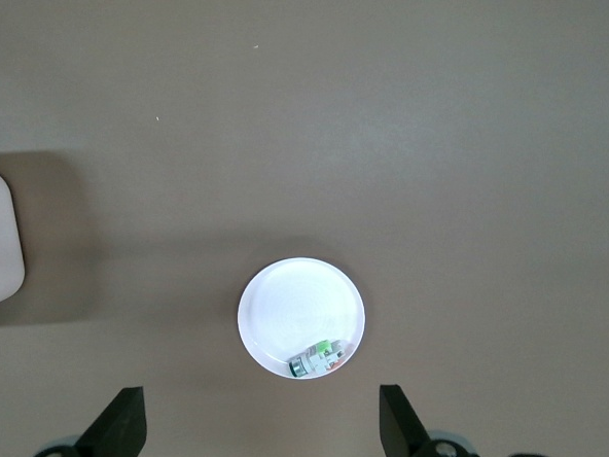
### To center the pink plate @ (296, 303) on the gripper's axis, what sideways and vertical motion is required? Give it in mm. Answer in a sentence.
To center the pink plate @ (296, 303) on the tool axis, the gripper moves 27 millimetres right and 69 millimetres down.

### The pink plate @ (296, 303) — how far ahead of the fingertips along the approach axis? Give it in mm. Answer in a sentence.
The pink plate @ (296, 303) lies ahead of the gripper tips, along the gripper axis, by 419 millimetres.

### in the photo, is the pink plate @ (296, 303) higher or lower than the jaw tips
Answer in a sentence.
The pink plate @ (296, 303) is higher in the photo.

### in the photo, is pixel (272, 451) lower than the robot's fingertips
Yes.

